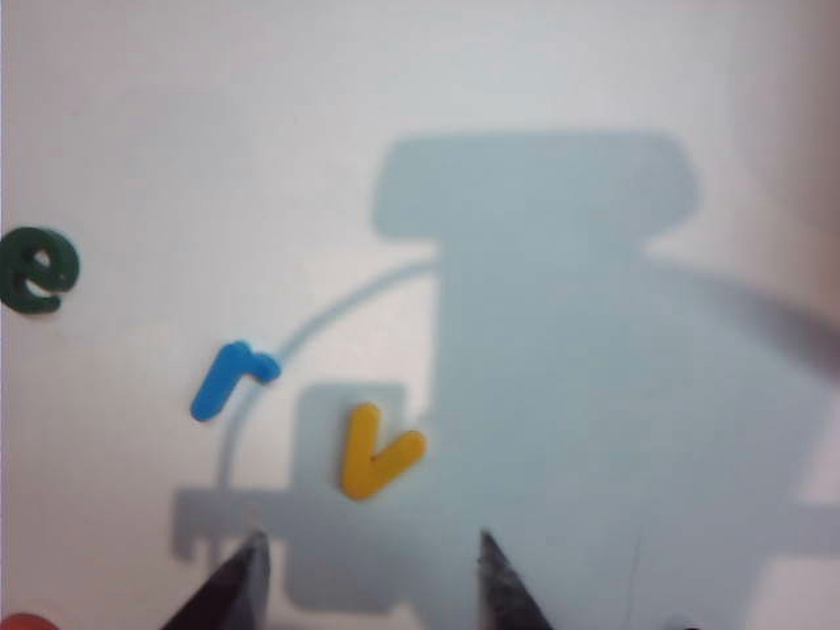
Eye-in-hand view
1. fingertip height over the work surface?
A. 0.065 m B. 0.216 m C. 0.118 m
A
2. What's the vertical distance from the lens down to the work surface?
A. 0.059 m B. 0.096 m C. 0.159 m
C
